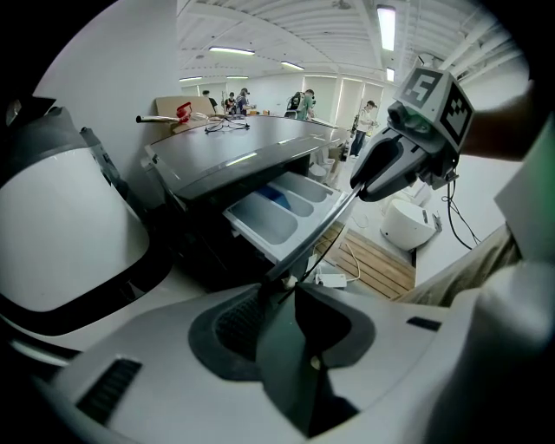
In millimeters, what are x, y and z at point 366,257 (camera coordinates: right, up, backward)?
(878, -354, -1100)

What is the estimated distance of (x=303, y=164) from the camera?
0.755ft

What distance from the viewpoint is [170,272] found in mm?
297

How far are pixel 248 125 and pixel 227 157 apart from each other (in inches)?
9.96

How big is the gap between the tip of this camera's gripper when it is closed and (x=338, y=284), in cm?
87.0

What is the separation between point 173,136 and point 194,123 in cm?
34.1

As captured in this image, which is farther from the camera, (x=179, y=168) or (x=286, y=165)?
(x=286, y=165)

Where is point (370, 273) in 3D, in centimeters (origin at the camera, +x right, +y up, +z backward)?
(84.3, -47.2, -97.0)

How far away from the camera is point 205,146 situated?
23.6 cm

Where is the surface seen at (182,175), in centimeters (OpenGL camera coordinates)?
(-12.6, 6.1, -14.8)

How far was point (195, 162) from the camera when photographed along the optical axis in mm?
176

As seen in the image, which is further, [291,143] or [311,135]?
[311,135]

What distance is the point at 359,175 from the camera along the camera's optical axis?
0.167 metres

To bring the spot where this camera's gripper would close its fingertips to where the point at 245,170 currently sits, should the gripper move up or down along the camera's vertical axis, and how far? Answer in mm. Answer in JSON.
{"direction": "up", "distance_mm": 116}

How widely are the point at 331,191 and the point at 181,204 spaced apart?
19.3 centimetres

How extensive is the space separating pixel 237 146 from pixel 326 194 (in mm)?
187

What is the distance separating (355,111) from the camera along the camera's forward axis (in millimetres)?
3570

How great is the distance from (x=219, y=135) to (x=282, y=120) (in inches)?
12.62

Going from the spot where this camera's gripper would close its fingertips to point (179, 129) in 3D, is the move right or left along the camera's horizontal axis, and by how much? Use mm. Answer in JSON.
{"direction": "left", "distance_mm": 538}

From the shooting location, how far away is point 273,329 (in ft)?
2.104

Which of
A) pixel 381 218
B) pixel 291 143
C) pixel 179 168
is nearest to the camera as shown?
pixel 179 168

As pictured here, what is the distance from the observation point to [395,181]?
117mm

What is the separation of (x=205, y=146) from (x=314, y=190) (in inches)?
9.15

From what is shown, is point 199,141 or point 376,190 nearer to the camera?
point 376,190

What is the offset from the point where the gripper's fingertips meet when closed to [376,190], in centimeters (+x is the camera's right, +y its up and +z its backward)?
(11.6, 9.1, -2.6)

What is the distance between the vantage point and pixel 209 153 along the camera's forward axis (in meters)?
0.203

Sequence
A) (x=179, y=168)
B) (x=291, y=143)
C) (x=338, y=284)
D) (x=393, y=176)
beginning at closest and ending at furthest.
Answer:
(x=393, y=176) → (x=179, y=168) → (x=291, y=143) → (x=338, y=284)
